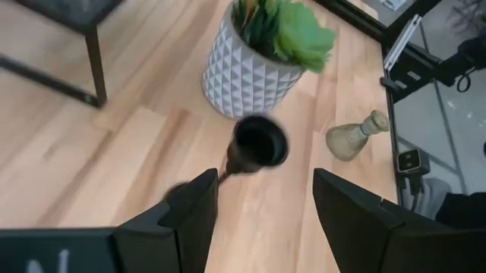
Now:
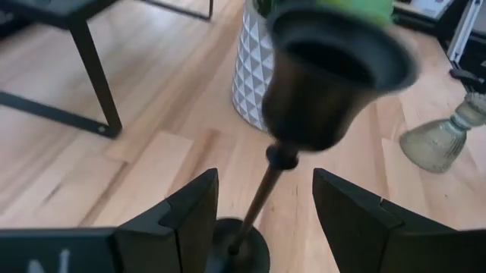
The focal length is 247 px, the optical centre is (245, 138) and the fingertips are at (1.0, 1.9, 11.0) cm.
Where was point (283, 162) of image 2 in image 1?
[234, 169]
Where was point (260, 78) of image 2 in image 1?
[228, 78]
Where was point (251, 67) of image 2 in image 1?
[222, 68]
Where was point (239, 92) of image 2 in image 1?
[209, 82]
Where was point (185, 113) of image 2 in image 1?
[161, 91]
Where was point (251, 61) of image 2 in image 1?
[223, 63]
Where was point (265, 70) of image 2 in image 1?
[233, 74]
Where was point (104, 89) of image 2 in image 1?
[98, 70]
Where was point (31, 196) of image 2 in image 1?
[31, 152]
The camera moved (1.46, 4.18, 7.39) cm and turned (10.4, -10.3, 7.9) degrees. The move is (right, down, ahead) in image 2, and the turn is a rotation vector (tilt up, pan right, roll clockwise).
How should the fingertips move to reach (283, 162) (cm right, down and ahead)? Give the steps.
Match in image 1: (234, 169)
Lens distortion: small
Without the rotation = (234, 169) rotated by (-10.4, 10.3, -7.9) degrees = (287, 215)
Parallax in y = 215 - 162 = 53 px
Pixels from centre = 215 - 138 = 77 px
Depth = (focal length × move down - pixels from centre × move ahead) / parallax = (247 × 4.18 - 77 × 7.39) / 53 = (1032.46 - 569.03) / 53 = 463.43 / 53 = 8.7 cm
Right of the camera = (x - centre x) × depth / focal length = (283 - 245) × 8.7 / 247 = 1.3 cm
Down from the camera = (y - centre y) × depth / focal length = (162 - 138) × 8.7 / 247 = 0.8 cm
From the fingertips = (right, down, depth) - fingertips = (1.3, 0.8, 8.7) - (1.0, 1.9, 11.0) = (0.3, -1.1, -2.3) cm
If I closed now, would that point be between the fingertips? maybe
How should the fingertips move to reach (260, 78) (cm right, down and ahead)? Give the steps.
Match in image 1: (228, 78)
Lens distortion: small
Without the rotation = (228, 78) rotated by (-10.4, 10.3, -7.9) degrees = (268, 124)
Parallax in y = 124 - 78 = 46 px
Pixels from centre = 124 - 138 = -14 px
Depth = (focal length × move down - pixels from centre × move ahead) / parallax = (247 × 4.18 - (-14) × 7.39) / 46 = (1032.46 - (-103.46)) / 46 = 1135.92 / 46 = 24.7 cm
Right of the camera = (x - centre x) × depth / focal length = (260 - 245) × 24.7 / 247 = 1.5 cm
Down from the camera = (y - centre y) × depth / focal length = (78 - 138) × 24.7 / 247 = -6.0 cm
From the fingertips = (right, down, depth) - fingertips = (1.5, -6.0, 24.7) - (1.0, 1.9, 11.0) = (0.5, -7.9, 13.7) cm
If I closed now, would that point be between the fingertips? no
